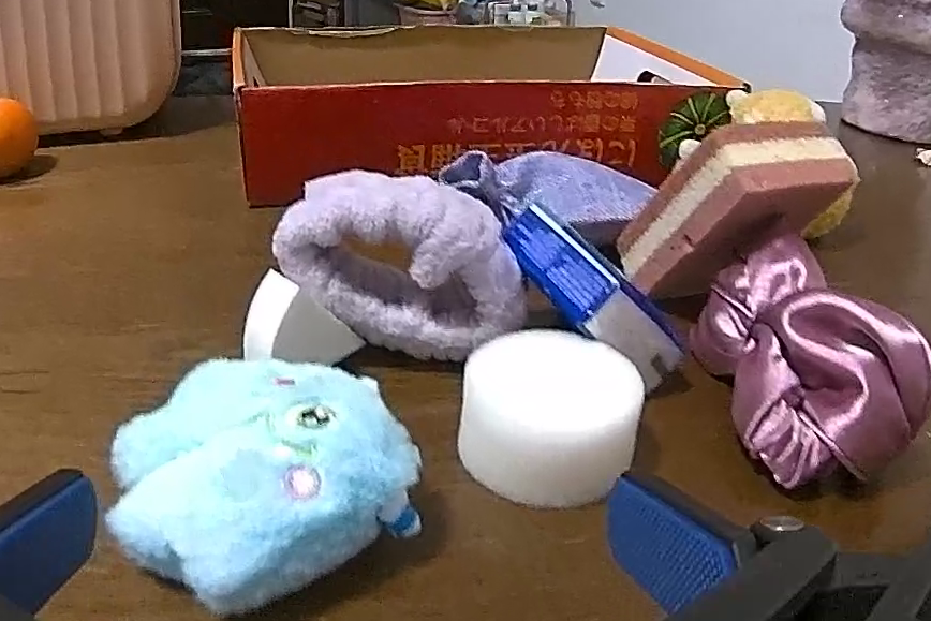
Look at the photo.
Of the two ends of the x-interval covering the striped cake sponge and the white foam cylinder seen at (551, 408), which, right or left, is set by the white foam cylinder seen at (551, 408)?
Left.
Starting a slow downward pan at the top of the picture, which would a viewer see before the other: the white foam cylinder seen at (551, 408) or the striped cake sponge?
The striped cake sponge.
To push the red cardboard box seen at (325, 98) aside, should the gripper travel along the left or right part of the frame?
Left.
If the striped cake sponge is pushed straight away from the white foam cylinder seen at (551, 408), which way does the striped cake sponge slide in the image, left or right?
Right.
